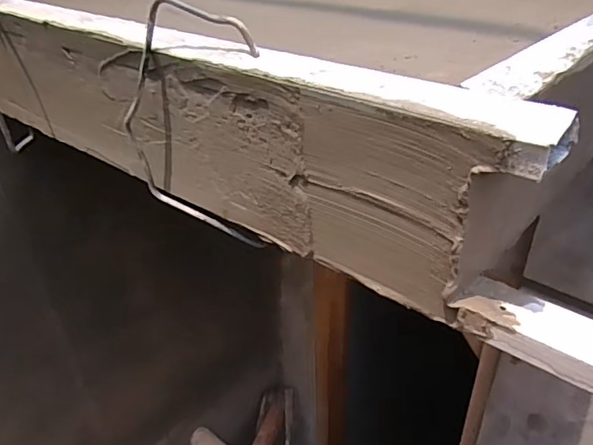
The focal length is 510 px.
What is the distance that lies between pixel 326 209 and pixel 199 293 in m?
1.023

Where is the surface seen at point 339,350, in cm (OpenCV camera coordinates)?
(12.3, 36.3, 143.0)

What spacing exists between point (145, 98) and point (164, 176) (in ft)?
0.240

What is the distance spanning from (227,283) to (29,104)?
82.0 cm

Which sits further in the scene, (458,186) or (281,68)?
(281,68)

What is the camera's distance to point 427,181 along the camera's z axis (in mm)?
266

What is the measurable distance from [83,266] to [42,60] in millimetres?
557

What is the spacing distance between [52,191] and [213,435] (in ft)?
2.849

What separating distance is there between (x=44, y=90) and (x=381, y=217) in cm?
43.1

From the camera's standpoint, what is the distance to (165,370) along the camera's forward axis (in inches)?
51.05

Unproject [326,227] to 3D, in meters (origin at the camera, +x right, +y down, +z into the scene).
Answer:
(0.020, 0.003, 0.342)

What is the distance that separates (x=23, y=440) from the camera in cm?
99.3

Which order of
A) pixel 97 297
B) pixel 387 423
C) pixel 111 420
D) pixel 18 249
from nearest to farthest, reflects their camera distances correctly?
pixel 18 249
pixel 97 297
pixel 111 420
pixel 387 423

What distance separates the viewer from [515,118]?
0.768 feet

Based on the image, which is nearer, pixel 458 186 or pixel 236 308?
pixel 458 186

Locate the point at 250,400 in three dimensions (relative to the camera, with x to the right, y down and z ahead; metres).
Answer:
(-0.138, 0.539, 1.532)

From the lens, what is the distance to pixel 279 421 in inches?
60.41

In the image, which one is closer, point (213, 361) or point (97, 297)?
point (97, 297)

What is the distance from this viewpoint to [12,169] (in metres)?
0.834

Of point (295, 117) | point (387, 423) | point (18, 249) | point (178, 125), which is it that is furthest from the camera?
point (387, 423)

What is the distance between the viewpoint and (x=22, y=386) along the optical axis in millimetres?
957

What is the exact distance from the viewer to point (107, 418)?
117.8 cm

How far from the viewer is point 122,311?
1133 millimetres
